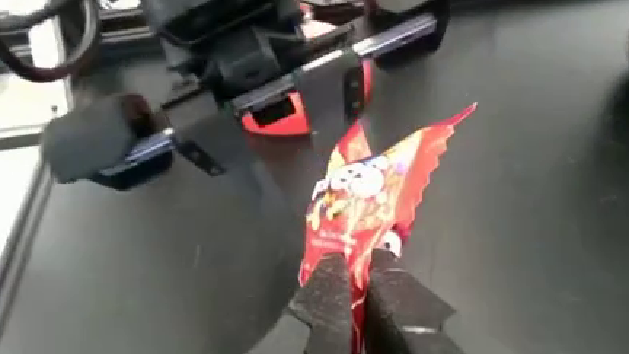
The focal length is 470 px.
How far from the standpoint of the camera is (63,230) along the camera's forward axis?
36.0 centimetres

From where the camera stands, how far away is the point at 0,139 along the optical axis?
1.451 feet

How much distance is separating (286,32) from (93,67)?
37.5 centimetres

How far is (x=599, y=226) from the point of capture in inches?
12.64

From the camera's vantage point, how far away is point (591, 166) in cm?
35.6

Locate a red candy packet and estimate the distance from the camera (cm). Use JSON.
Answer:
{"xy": [373, 204], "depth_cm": 11.3}

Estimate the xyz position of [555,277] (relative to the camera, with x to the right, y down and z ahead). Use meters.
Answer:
(0.153, 0.064, 0.298)

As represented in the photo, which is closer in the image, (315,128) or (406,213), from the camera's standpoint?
(406,213)

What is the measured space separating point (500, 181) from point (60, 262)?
0.331 meters

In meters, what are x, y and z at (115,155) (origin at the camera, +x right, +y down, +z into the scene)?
(-0.083, -0.009, 0.197)

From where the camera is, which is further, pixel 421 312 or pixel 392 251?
pixel 392 251

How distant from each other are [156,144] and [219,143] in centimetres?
3.5

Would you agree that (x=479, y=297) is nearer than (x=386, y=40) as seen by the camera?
No

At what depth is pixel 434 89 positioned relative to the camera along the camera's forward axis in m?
0.433

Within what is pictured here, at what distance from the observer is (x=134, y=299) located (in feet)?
1.030

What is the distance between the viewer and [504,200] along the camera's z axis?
342mm

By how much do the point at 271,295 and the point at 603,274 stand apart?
0.696 feet

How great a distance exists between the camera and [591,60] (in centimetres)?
44.1
